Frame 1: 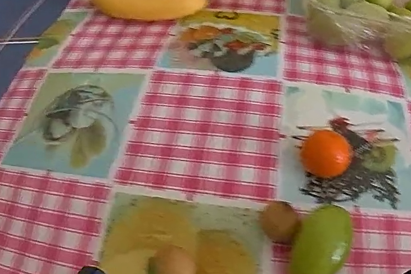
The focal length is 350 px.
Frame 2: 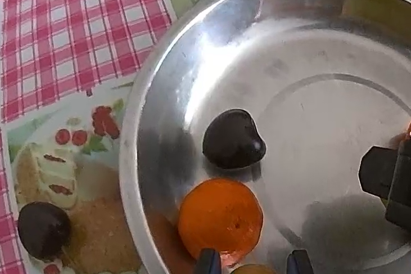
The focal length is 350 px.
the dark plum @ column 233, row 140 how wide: 2.8 centimeters.
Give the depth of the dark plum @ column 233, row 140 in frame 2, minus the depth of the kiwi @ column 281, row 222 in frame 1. -6.1 centimeters.
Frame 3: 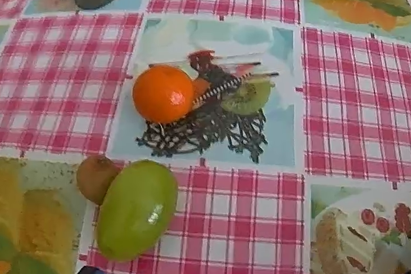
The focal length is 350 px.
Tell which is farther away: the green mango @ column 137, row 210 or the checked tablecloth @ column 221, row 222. The checked tablecloth.
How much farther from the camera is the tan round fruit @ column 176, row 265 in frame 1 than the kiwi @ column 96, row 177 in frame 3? 2.9 centimeters.
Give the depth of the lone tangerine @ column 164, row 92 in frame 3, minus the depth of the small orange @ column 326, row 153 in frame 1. -5.3 centimeters.
